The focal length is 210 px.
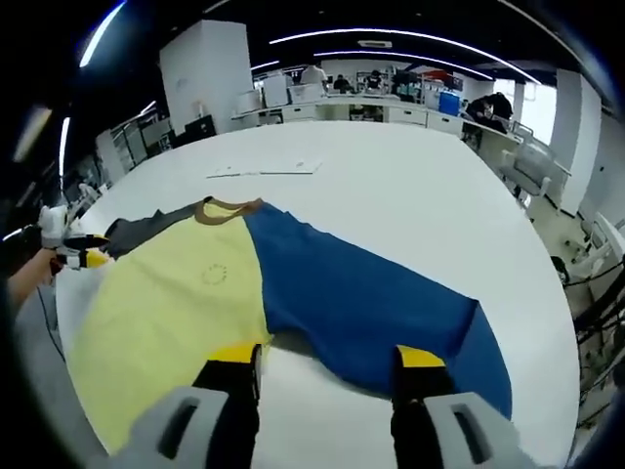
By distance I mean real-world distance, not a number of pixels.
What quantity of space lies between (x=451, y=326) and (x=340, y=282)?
0.373 feet

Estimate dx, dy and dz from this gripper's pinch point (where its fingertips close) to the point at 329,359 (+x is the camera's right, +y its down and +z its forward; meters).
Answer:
(-0.006, 0.026, 0.014)

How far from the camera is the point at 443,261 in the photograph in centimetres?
20.5

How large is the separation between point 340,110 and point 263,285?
421.0 centimetres

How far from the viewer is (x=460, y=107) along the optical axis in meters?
1.420

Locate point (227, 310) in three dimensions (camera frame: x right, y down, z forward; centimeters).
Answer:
(-9.0, 5.6, 17.6)

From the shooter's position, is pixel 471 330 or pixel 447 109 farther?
pixel 447 109

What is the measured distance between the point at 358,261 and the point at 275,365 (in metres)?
0.130

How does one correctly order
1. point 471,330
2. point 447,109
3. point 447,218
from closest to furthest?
point 471,330
point 447,218
point 447,109

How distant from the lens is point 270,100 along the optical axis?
1771 millimetres

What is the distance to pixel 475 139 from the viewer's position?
7.238ft

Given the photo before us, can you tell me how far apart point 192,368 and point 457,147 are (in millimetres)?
851

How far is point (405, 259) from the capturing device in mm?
212

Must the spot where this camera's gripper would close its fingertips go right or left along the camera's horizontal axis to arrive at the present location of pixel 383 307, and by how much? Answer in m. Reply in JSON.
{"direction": "right", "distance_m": 0.043}

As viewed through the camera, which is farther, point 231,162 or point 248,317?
point 231,162

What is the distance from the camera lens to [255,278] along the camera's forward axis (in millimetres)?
201

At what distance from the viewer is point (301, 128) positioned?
729 mm

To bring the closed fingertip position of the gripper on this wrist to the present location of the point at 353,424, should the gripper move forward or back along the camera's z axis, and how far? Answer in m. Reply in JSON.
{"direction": "back", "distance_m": 0.021}

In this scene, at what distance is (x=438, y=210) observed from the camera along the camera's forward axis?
0.895 ft

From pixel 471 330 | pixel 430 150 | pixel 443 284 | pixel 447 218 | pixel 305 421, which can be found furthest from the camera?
pixel 430 150

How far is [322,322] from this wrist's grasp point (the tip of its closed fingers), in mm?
41

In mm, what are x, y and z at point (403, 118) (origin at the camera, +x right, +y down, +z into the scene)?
(812, -1322, 1628)

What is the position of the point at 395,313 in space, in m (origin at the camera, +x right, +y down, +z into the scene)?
(0.064, 0.054, 0.167)

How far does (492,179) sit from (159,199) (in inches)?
33.89

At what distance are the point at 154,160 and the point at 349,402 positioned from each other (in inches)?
63.33

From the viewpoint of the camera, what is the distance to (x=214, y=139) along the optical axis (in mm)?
885
